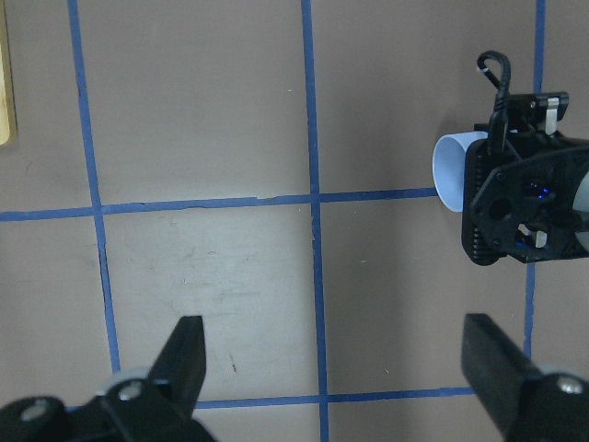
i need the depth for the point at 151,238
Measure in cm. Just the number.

48.6

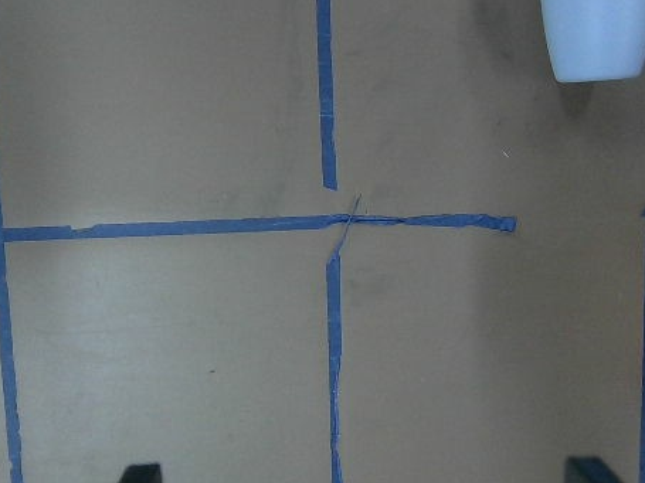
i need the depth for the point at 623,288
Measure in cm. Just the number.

49.7

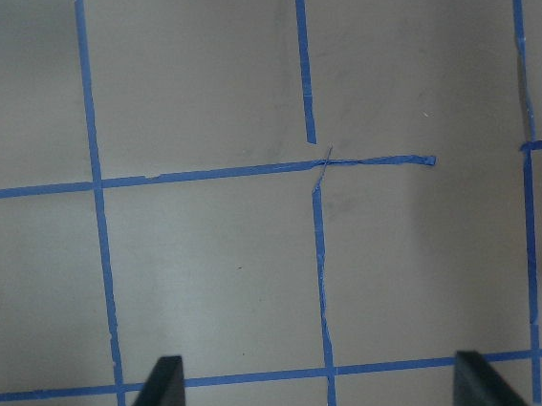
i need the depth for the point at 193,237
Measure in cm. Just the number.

50.4

